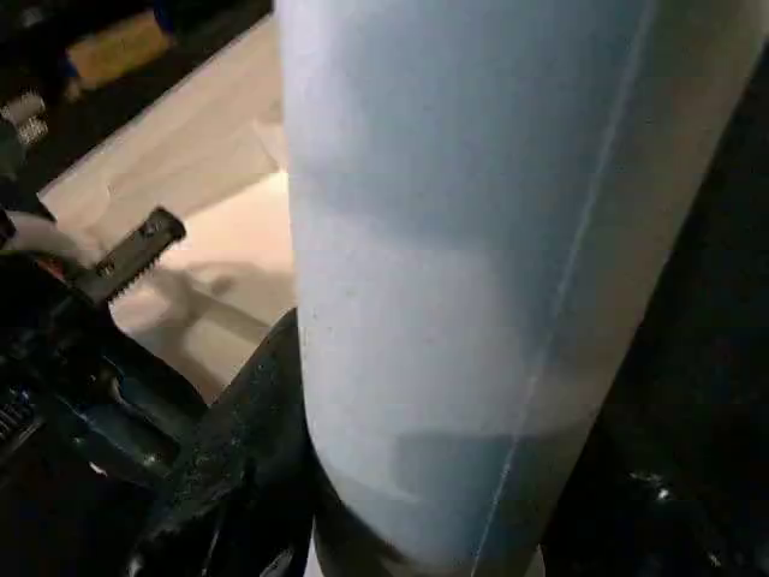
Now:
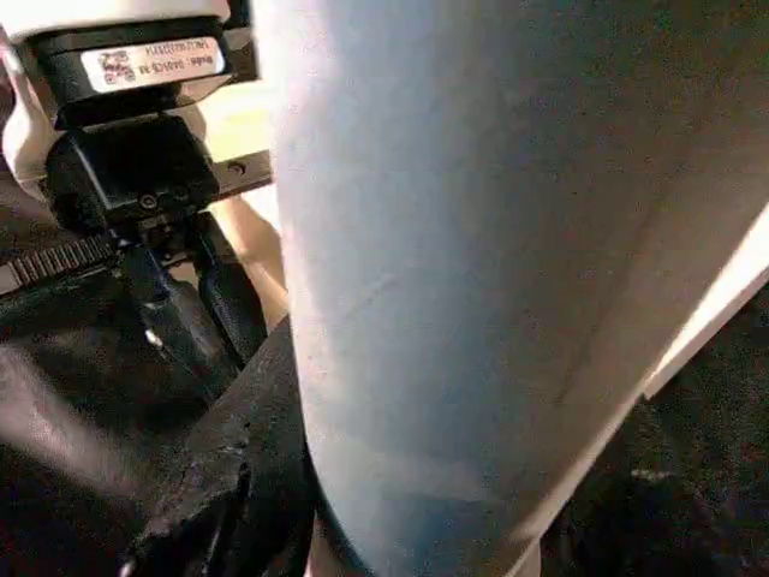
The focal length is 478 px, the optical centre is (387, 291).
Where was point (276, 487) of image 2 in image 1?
on the gripper
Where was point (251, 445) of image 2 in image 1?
on the gripper
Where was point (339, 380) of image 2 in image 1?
moved
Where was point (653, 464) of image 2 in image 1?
on the gripper
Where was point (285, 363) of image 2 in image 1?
on the gripper
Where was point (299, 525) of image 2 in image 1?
on the gripper
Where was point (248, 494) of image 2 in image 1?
on the gripper
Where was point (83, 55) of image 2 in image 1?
out of view
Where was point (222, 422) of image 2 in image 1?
on the gripper
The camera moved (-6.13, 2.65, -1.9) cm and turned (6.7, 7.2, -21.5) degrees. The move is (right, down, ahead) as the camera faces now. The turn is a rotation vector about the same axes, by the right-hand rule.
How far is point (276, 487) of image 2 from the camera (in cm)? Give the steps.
Same point in image 1: it moves with the camera, so can't triangulate
Depth by eye ≈ 6.6 cm
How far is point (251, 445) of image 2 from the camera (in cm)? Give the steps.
Same point in image 1: it moves with the camera, so can't triangulate
Depth by eye ≈ 6.8 cm
